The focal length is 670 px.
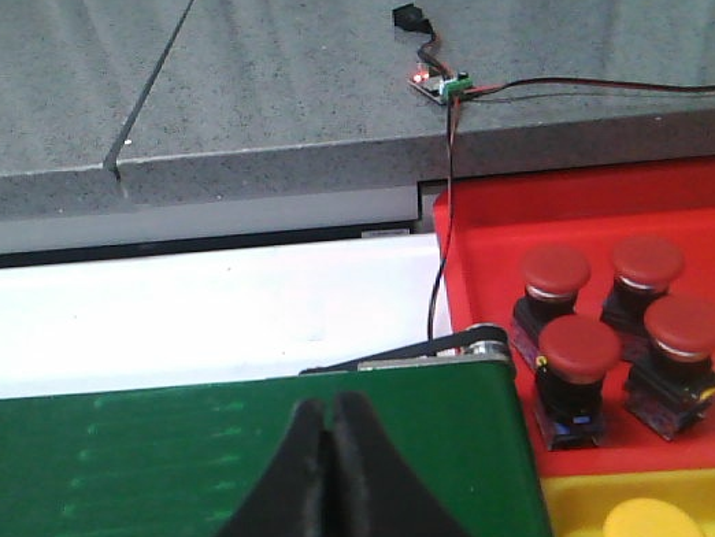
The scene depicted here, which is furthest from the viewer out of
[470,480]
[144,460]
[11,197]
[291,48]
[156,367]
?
[291,48]

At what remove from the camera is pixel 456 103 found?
0.48m

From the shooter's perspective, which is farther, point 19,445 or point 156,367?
point 156,367

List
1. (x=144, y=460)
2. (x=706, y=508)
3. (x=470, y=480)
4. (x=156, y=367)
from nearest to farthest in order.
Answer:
(x=470, y=480) < (x=144, y=460) < (x=706, y=508) < (x=156, y=367)

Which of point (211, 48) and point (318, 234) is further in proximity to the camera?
point (211, 48)

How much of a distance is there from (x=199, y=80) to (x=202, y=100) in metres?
0.04

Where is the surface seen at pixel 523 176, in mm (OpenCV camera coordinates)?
(122, -68, 502)

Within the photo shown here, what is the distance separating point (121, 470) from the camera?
31.7 cm

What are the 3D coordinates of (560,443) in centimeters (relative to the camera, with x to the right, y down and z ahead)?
(10.8, 9.3, 36.9)

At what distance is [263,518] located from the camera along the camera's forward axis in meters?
0.08

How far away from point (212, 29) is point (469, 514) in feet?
1.74

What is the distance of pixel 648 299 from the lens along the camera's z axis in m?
0.38

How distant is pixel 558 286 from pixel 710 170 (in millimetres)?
208

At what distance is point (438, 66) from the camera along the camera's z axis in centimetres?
50.0

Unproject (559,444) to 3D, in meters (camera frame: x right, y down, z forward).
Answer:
(0.107, 0.094, 0.368)

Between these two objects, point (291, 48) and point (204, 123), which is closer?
point (204, 123)

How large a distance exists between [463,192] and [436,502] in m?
0.44

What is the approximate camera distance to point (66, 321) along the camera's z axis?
0.50 m

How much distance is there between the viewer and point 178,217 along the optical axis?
0.53 metres

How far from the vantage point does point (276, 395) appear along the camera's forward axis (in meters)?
0.34

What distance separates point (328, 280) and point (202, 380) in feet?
0.40

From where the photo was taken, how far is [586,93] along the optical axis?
0.48 m

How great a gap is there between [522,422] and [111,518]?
19.2cm
